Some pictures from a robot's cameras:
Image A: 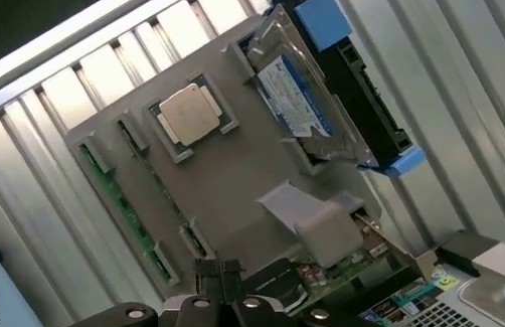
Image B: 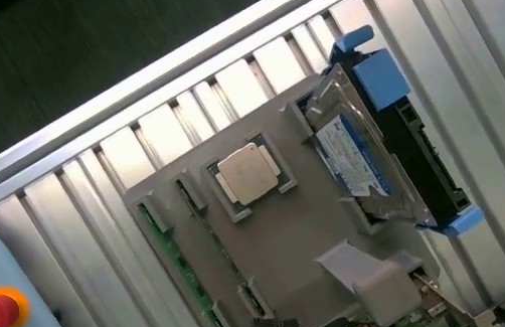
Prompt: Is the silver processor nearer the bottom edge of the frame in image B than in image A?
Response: yes

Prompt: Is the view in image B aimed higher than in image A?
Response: yes

